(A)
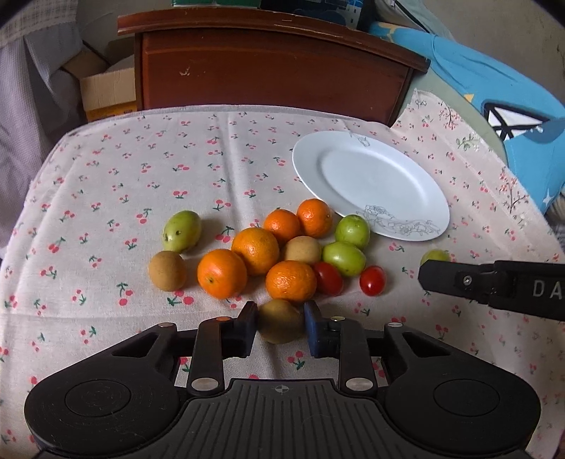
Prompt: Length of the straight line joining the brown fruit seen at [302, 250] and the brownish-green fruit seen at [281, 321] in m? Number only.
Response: 0.060

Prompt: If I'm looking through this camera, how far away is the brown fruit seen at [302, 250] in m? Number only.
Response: 0.186

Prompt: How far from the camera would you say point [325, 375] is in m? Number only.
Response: 0.149

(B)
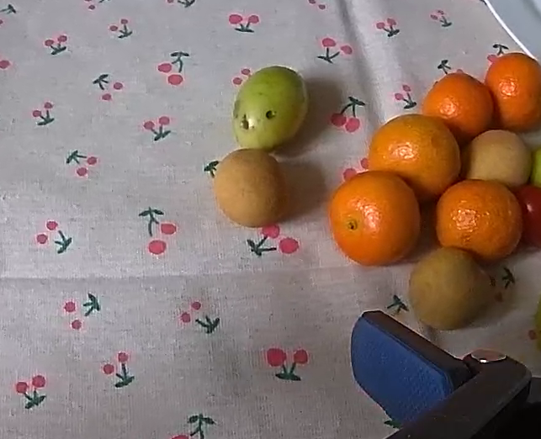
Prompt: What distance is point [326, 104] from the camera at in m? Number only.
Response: 0.257

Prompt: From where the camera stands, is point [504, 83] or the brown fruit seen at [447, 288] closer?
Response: brown fruit seen at [447, 288]

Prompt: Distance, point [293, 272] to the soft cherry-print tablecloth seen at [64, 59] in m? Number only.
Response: 0.138

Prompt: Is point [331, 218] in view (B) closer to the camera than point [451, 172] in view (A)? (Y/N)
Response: Y

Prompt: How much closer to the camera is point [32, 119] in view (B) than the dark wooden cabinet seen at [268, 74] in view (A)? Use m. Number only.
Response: 0.084

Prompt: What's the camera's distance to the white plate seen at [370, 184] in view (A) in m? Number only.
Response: 0.293

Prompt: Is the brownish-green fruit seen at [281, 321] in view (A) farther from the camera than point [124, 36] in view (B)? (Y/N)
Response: N

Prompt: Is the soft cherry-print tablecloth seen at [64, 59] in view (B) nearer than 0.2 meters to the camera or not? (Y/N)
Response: N

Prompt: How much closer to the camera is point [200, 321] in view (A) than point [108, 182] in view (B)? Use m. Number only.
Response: 0.073

